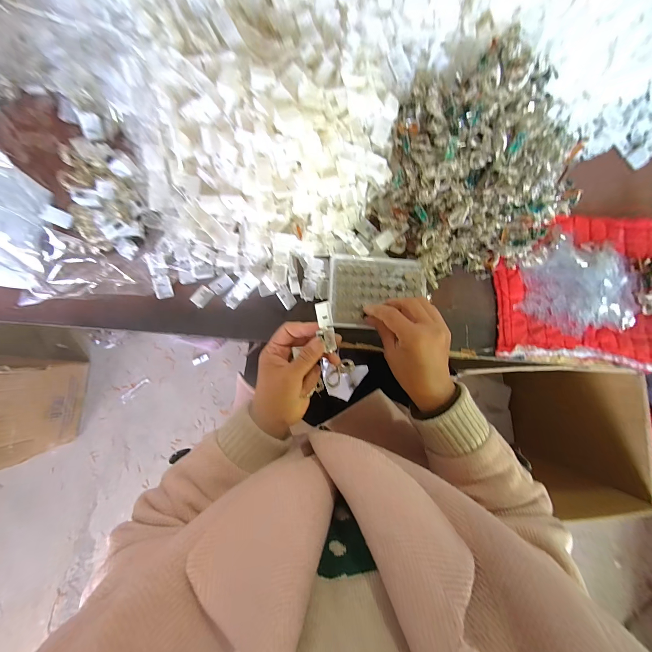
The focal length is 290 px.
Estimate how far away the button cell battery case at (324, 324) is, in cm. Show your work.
Edges: (320, 302), (330, 353)
Real size ≈ 5.9 cm
Size in pixels = √((330 − 320)² + (353 − 302)²) = 52 px
Distance from the camera = focal length × real size ÷ size in pixels = 290 × 5.9 ÷ 52 = 32.9 cm
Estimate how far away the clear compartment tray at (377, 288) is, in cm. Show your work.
Edges: (328, 291), (427, 291)
Real size ≈ 13.1 cm
Size in pixels = 427 − 328 = 99 px
Distance from the camera = focal length × real size ÷ size in pixels = 290 × 13.1 ÷ 99 = 38.4 cm
